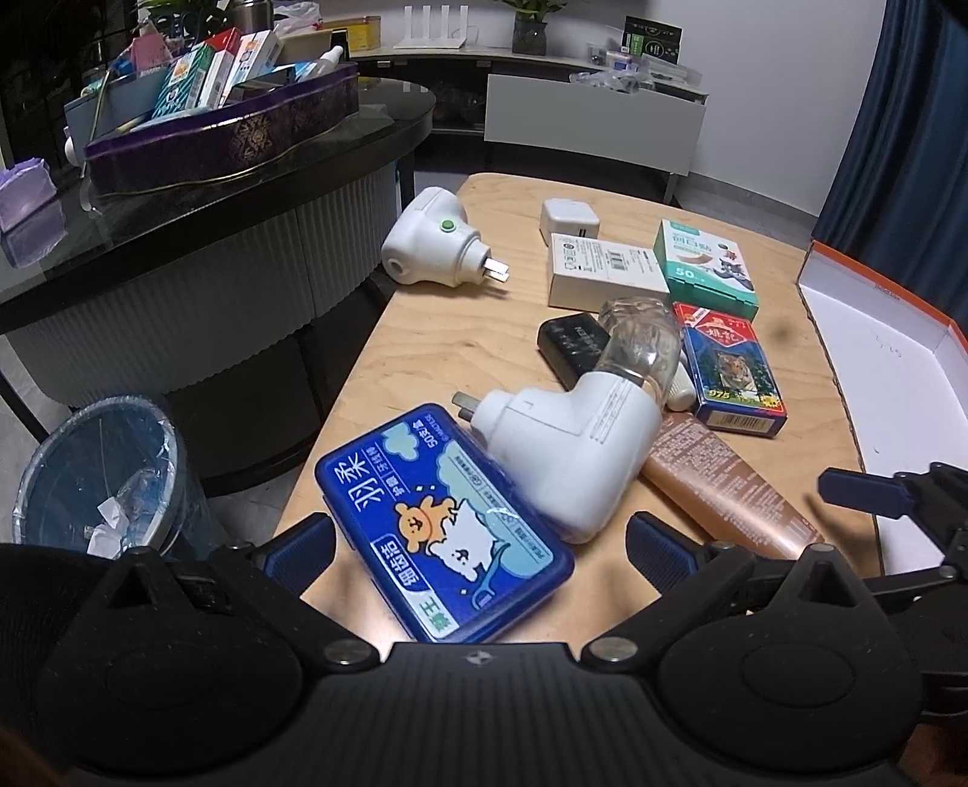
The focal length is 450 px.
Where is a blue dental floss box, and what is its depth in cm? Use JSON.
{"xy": [458, 556], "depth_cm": 14.3}
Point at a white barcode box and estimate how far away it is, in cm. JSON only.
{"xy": [590, 272], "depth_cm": 26.7}
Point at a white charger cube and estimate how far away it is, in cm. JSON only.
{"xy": [566, 217], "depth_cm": 31.6}
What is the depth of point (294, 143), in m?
0.318
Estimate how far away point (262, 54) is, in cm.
36.1
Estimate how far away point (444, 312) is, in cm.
27.3
